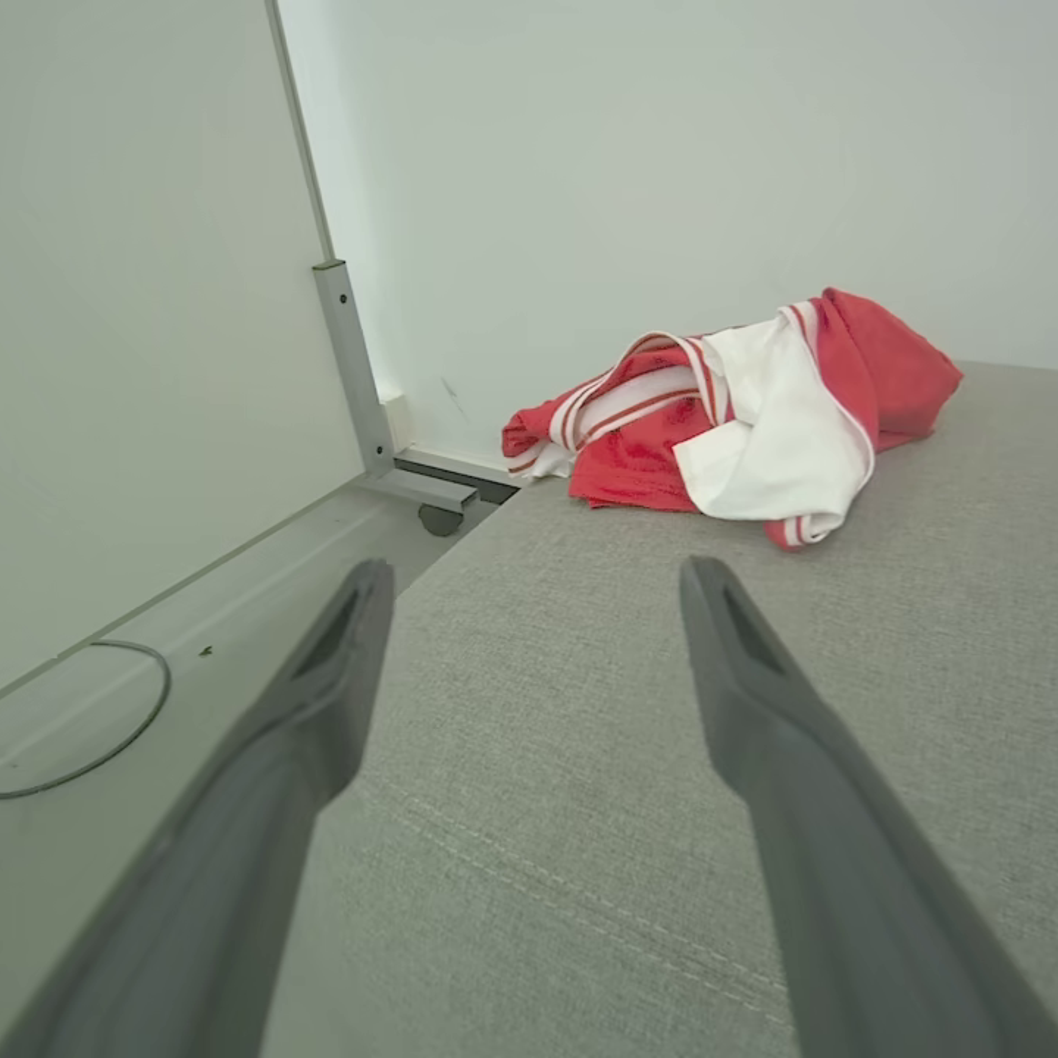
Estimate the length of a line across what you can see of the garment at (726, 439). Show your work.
Physical size ≈ 21.4 cm
Endpoints: (571, 478), (957, 383)
Size in the image = √((957 - 571)² + (478 - 383)²) = 398 px
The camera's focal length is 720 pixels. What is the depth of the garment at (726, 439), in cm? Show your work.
Distance from the camera = focal length · physical size / size in the image = 720 · 21.4 / 398 = 38.7 cm
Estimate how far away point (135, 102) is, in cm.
70.6
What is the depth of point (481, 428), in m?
1.036
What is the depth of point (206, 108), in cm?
76.2
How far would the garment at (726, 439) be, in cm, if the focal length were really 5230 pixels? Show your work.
Distance from the camera = focal length · physical size / size in the image = 5230 · 21.4 / 398 = 281.2 cm
